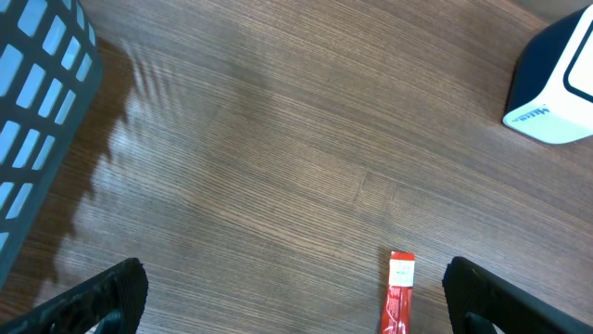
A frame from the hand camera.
Using the gripper's own axes, the move from the fingertips to the red stick packet is 4.2 in to the right, 6.8 in down and 5.9 in forward.
